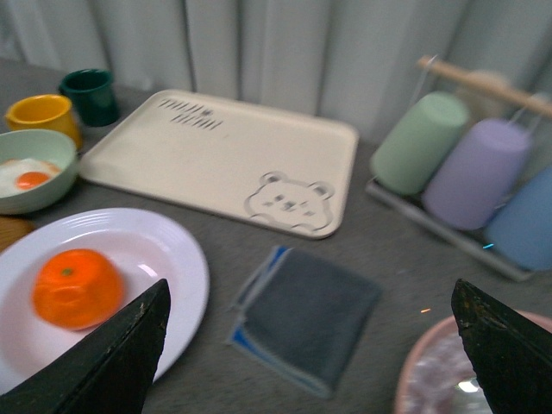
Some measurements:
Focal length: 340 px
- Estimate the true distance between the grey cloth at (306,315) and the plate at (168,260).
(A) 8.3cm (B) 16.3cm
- (B) 16.3cm
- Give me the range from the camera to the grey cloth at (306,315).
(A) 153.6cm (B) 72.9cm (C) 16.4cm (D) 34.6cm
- (D) 34.6cm
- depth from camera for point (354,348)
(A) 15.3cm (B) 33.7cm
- (B) 33.7cm
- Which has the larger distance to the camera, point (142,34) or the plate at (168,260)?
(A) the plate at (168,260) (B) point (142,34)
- (B) point (142,34)
